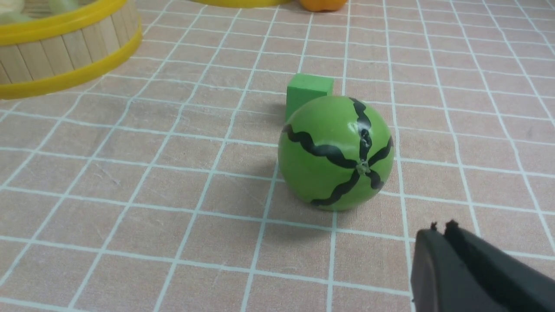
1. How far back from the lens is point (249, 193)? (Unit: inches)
11.3 inches from the camera.
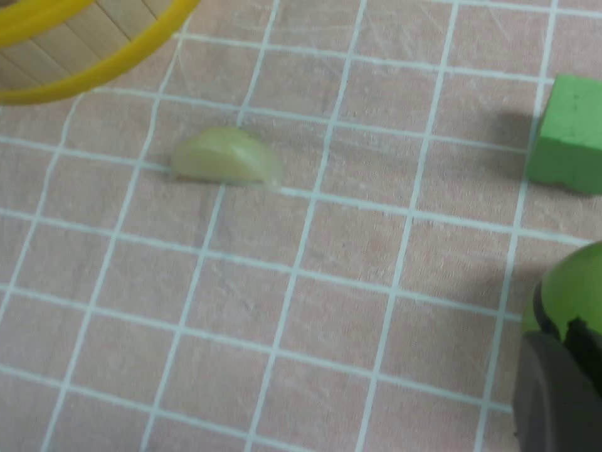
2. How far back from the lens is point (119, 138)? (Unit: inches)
12.4 inches from the camera.
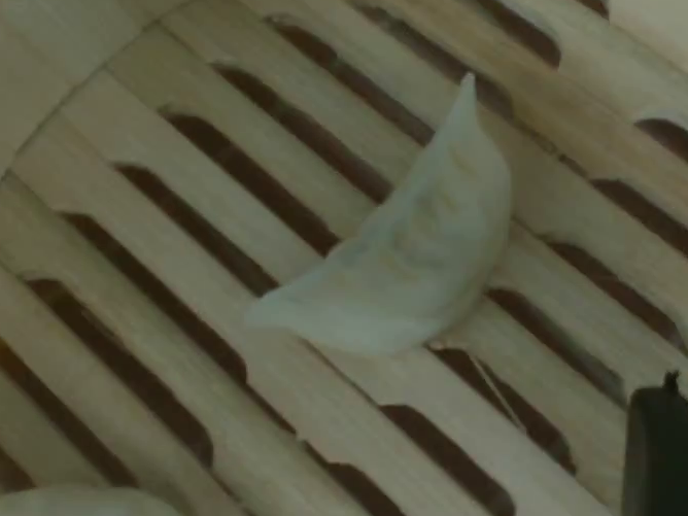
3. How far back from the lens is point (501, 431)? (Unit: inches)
6.3 inches from the camera.
